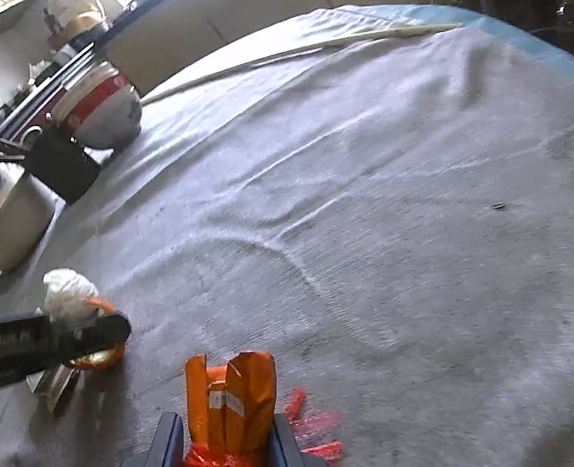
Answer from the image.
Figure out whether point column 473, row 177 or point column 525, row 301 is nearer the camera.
point column 525, row 301
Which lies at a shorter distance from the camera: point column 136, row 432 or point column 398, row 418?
point column 398, row 418
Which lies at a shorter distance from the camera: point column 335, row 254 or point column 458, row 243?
point column 458, row 243
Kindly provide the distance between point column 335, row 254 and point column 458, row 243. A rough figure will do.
0.06 m
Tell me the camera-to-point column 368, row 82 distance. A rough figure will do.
0.29 m
